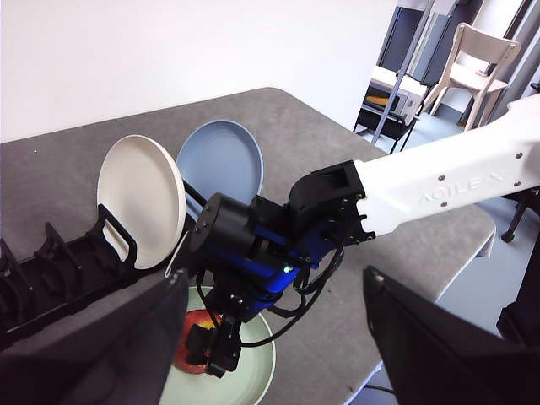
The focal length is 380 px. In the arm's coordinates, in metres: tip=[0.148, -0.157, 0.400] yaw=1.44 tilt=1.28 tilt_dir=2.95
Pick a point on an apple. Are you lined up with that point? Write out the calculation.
Apple: at (199, 316)
Spot straight below the gripper: below the picture
Error right in the picture ≈ -0.037 m
Error up in the picture ≈ 0.212 m
Picture right, in the arm's axes = (cos(yaw), sin(yaw)) = (cos(1.44), sin(1.44)) = (0.130, 0.991)
Picture up, in the arm's axes = (-sin(yaw), cos(yaw)) = (-0.991, 0.130)
Move = error right × picture right + error up × picture up = -0.037 × (0.130, 0.991) + 0.212 × (-0.991, 0.130) = (-0.215, -0.009) m
Goal = tip + move = (0.148, -0.157) + (-0.215, -0.009) = (-0.067, -0.166) m
Distance to move = √((-0.215)² + (-0.009)²) = 0.215 m
Lined up (within 0.02 m)? 0.215 ≥ 0.02, so no
